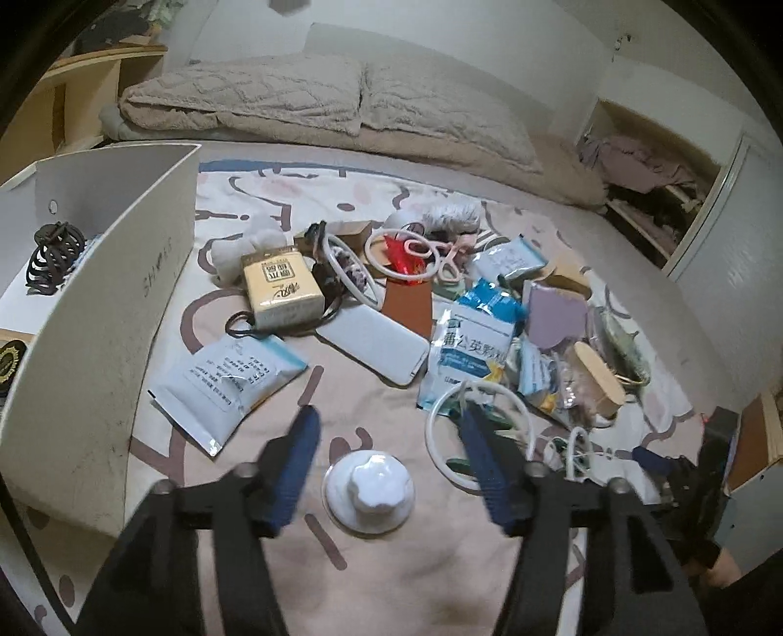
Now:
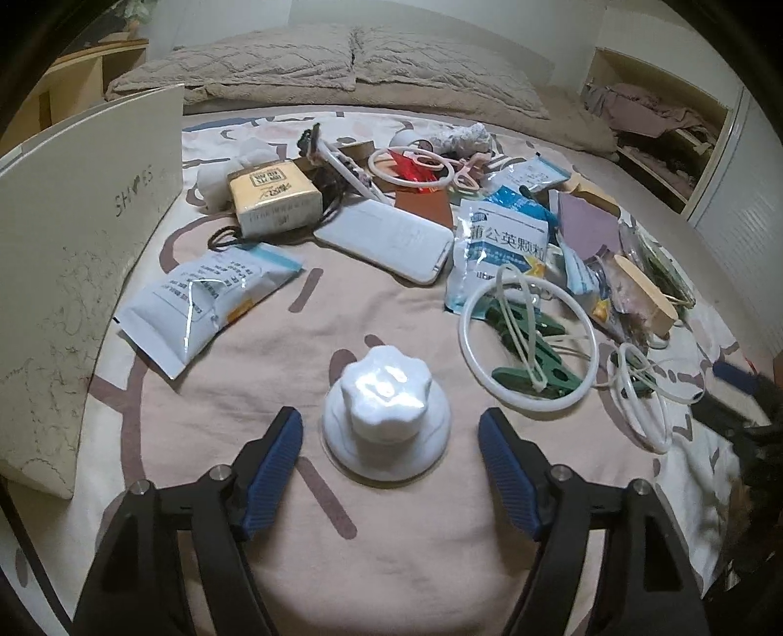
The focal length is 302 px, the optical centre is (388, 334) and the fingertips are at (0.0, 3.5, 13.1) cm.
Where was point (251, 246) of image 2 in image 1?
[264, 337]
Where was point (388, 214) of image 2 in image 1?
[377, 322]
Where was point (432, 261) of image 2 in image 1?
[410, 368]
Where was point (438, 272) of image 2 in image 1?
[414, 377]
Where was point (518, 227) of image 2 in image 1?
[485, 333]
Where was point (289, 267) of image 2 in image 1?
[298, 366]
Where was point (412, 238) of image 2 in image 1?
[395, 346]
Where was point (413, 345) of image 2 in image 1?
[392, 437]
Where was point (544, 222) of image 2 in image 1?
[510, 324]
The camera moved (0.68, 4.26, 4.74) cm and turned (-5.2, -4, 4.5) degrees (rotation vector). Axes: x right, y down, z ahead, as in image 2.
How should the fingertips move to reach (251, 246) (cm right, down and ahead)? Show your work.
Match in image 1: (264, 337)
Lens distortion: too large to triangulate
Estimated depth ≈ 15.7 cm
Right of the camera ≈ -8.0 cm
Down from the camera ≈ -5.1 cm
From the fingertips = (right, down, depth) - fingertips = (-8.0, -5.1, 15.7) - (0.0, 3.5, 13.1) = (-8.0, -8.6, 2.6) cm
If I closed now, would that point be between the fingertips? no
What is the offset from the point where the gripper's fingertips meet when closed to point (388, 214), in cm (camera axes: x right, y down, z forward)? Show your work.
Match in image 1: (377, 322)
Lens distortion: too large to triangulate
Estimated depth ≈ 17.3 cm
Right of the camera ≈ 0.0 cm
Down from the camera ≈ -7.3 cm
From the fingertips = (right, down, depth) - fingertips = (0.0, -7.3, 17.3) - (0.0, 3.5, 13.1) = (0.0, -10.8, 4.2) cm
If I closed now, would that point be between the fingertips? no
